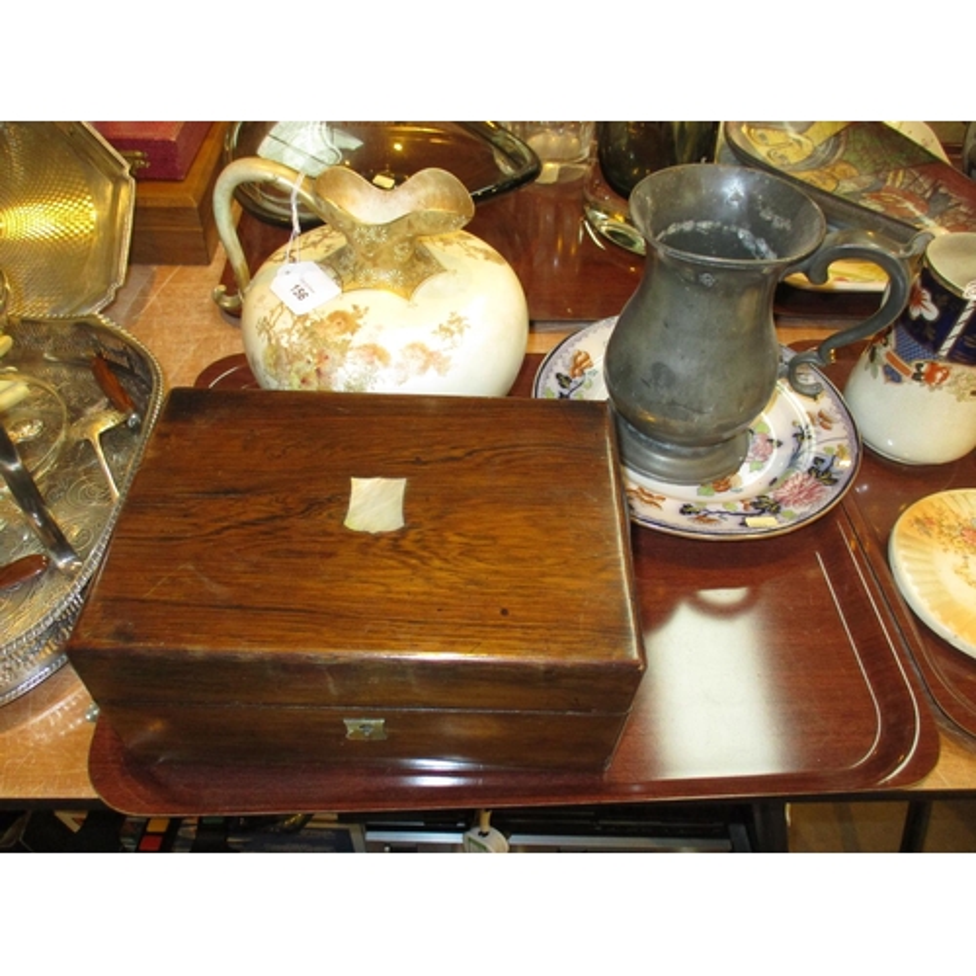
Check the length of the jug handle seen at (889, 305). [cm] 12.3
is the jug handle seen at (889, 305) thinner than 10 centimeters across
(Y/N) Y
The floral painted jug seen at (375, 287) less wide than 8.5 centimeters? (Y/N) N
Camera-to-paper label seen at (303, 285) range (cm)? 79.5
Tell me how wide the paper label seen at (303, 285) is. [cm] 4.5
